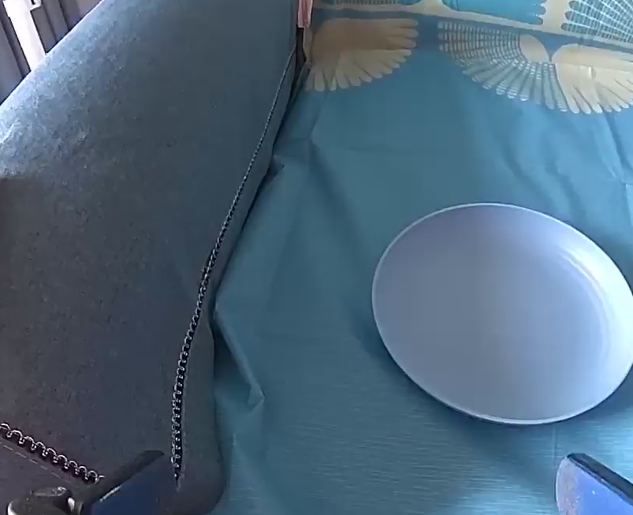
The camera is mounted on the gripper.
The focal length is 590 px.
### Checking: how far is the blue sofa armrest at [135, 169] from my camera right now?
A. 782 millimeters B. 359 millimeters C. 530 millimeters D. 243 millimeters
B

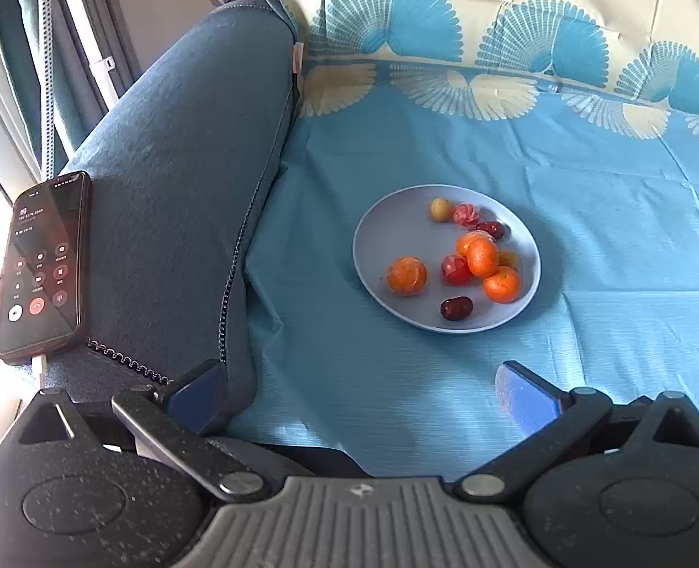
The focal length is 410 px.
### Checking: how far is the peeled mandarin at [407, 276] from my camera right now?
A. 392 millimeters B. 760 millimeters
A

